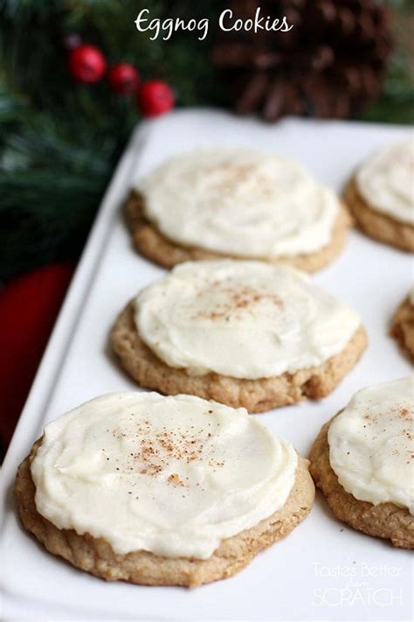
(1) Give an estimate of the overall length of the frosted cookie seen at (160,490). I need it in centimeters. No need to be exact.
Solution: 8
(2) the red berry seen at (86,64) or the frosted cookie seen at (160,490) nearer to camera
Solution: frosted cookie
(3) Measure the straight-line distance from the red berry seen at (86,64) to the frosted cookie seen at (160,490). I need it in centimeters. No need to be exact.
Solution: 22
